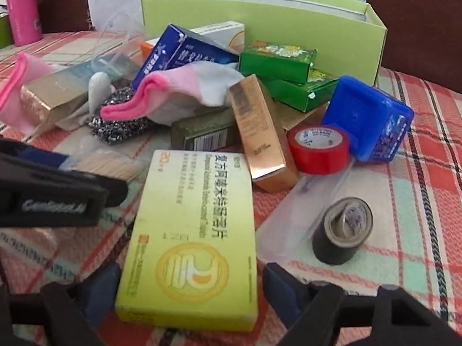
- How far should the jaws open to grab the yellow-green medicine box located at column 194, row 229? (Unit: cm)
- 6.0cm
- So how far away from us is the blue case located at column 369, row 123 in this picture? (Unit: cm)
- 21.2cm
- what is distance of the pink bottle located at column 20, row 0 to the camera
(Unit: cm)
- 49.0cm
- depth from camera for the yellow-green medicine box located at column 194, row 229
(Unit: cm)
- 15.6cm
